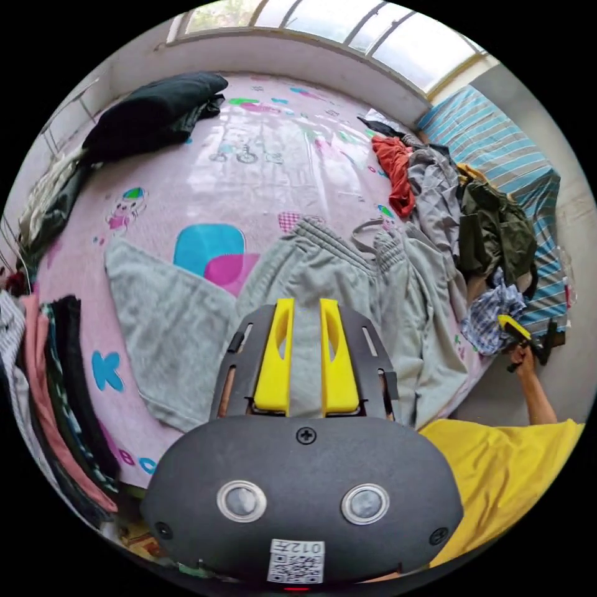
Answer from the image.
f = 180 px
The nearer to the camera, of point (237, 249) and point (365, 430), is point (365, 430).
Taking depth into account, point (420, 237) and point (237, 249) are 56.3 centimeters apart.
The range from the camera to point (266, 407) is 6.2 centimeters.
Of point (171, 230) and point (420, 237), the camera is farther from point (420, 237).
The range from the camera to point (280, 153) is 39.3 centimeters.
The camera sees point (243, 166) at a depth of 34.8 centimeters.
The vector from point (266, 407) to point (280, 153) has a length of 58.3 centimeters.
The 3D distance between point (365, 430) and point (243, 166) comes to 52.0 centimeters.
